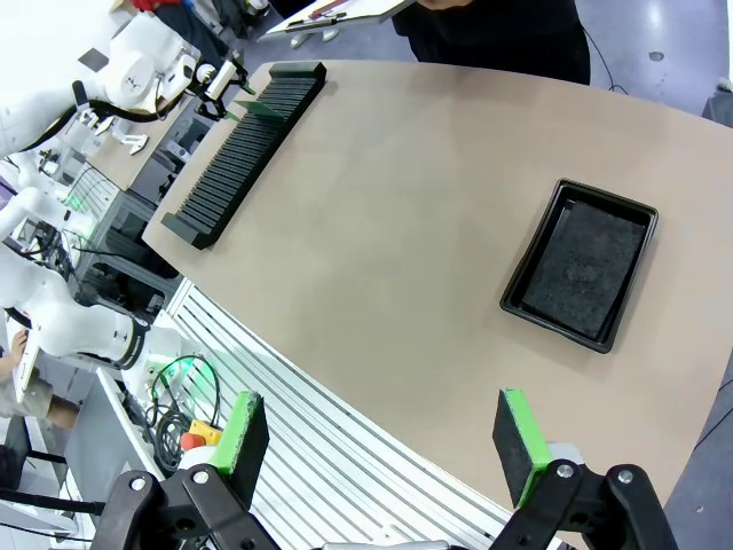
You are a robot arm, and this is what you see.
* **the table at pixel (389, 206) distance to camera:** 626 mm.
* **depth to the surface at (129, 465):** 824 mm.
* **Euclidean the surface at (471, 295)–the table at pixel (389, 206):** 201 mm.
